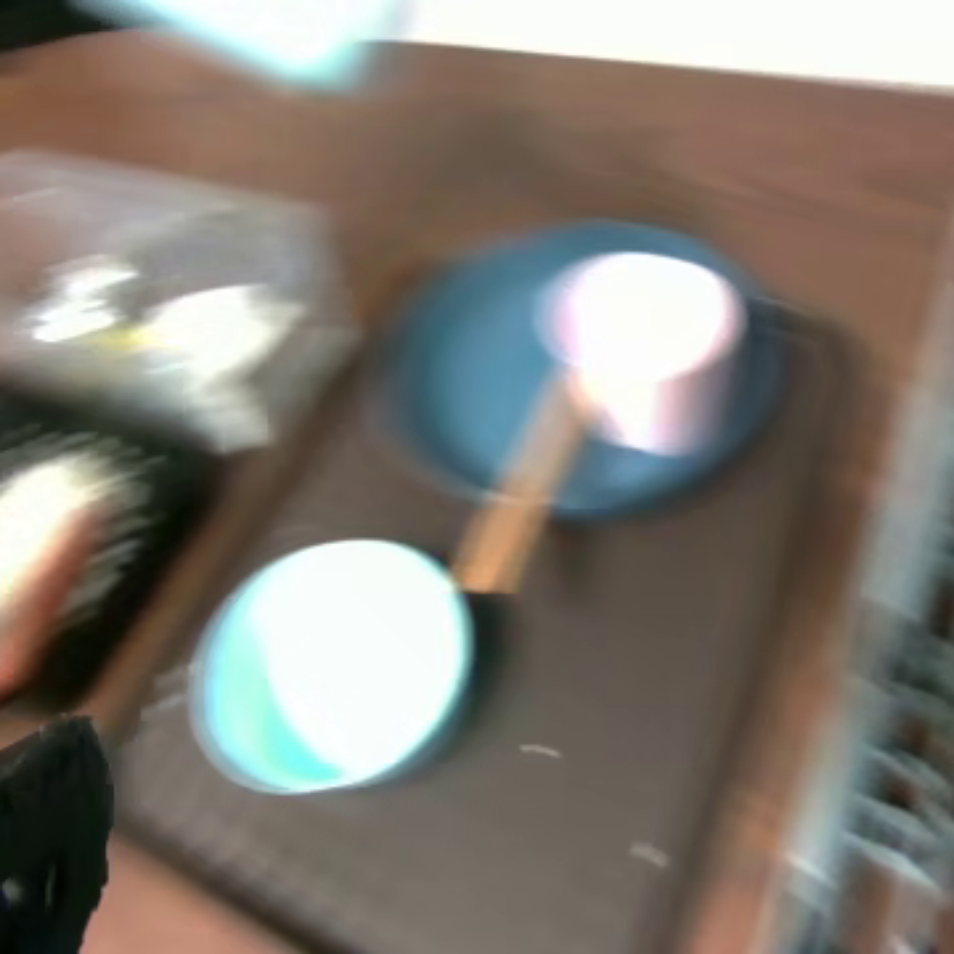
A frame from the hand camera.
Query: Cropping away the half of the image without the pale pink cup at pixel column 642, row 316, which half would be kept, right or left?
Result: right
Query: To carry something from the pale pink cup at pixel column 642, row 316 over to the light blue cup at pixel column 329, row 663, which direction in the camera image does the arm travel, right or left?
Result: left
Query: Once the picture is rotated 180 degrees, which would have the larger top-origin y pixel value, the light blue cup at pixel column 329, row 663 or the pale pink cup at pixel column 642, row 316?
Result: the pale pink cup
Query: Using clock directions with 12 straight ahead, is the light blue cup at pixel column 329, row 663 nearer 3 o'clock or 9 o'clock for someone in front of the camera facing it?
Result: 3 o'clock
